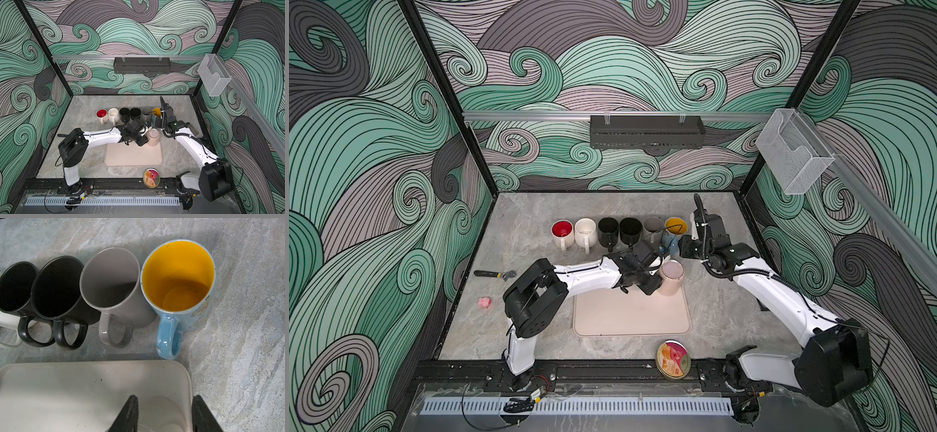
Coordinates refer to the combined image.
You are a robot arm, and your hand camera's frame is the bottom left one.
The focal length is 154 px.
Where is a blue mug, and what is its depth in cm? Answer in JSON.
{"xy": [177, 276], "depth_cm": 25.1}
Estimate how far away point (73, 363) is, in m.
0.282
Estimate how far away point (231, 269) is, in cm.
28.0
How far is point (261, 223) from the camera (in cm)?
29.2
